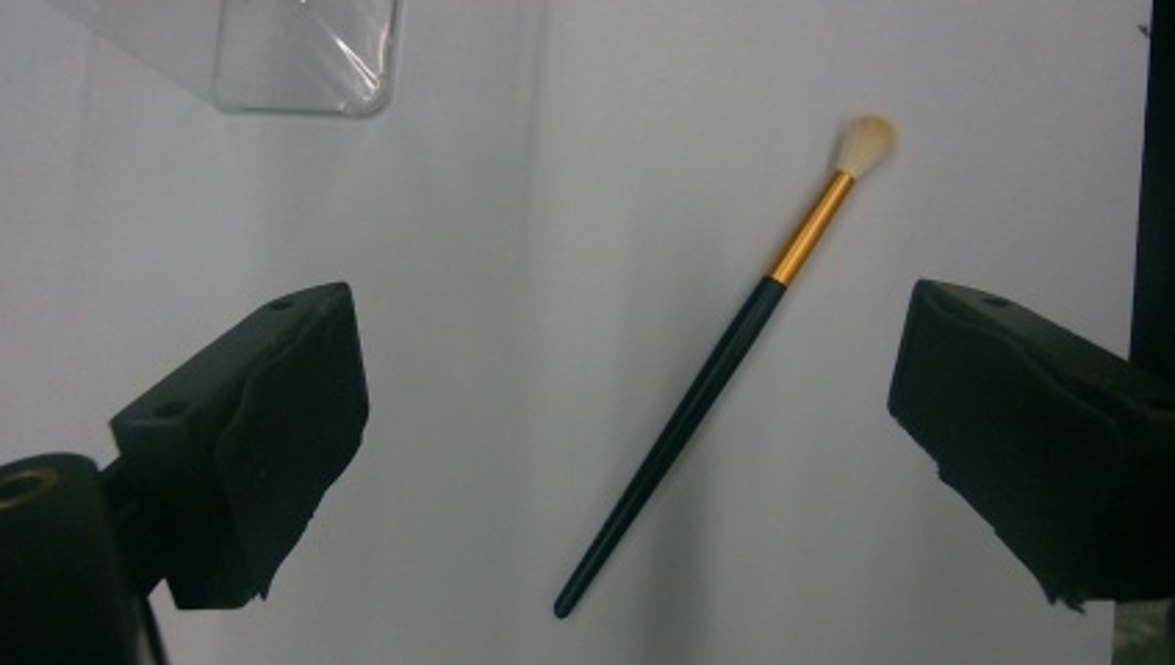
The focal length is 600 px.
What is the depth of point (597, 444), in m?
0.175
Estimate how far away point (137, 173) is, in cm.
19.4
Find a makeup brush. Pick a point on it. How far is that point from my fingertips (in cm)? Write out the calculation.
Where the fingertips would meet: pixel (614, 306), depth ≈ 10.8 cm
Makeup brush: pixel (866, 142), depth ≈ 17.1 cm
Forward = object depth - fingertip depth = 17.1 - 10.8 = 6.3 cm
Right of the fingertips ≈ 7.5 cm
Down from the fingertips ≈ -5.0 cm
Total distance = √(forward² + right² + down²) = √(6.3² + 7.5² + (-5.0)²) = 11.0 cm
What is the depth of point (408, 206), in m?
0.185
